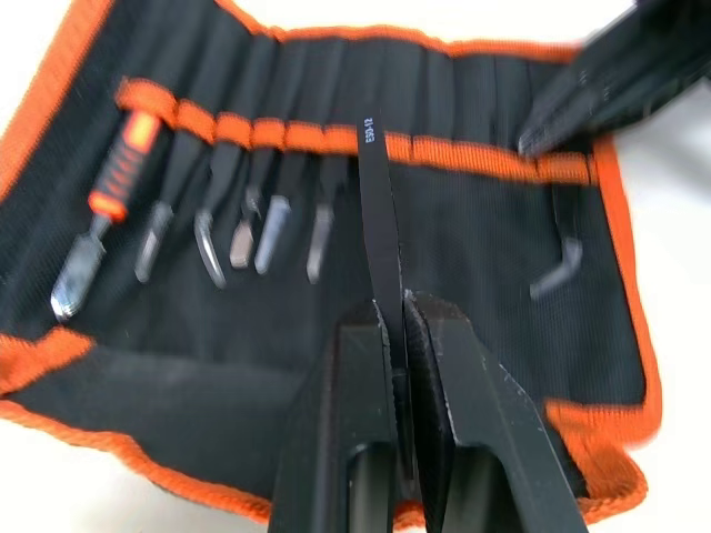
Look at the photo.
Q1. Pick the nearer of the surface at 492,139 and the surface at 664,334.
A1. the surface at 664,334

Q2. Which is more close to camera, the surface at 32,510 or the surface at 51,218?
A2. the surface at 32,510

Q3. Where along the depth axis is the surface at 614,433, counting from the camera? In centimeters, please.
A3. 11.4 cm

